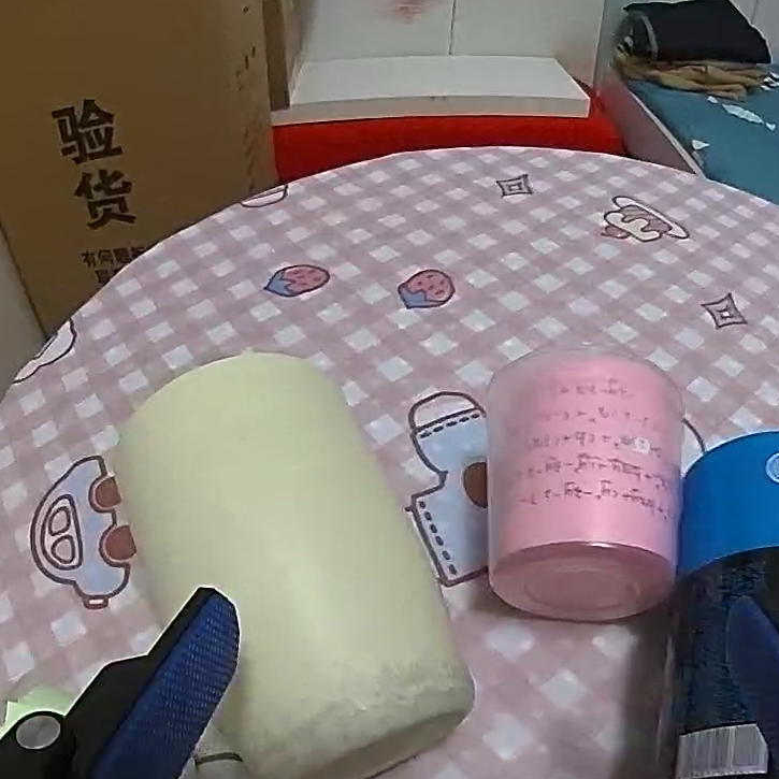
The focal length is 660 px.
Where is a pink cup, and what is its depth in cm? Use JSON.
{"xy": [582, 501], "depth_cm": 17.8}
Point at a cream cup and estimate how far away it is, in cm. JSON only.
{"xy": [283, 562], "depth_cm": 14.1}
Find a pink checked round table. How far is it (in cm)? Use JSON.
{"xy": [589, 283], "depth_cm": 33.3}
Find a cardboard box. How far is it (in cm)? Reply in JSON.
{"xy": [126, 111], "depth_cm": 77.3}
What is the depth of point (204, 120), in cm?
82.0
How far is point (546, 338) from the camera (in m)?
0.30
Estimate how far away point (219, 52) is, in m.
0.76
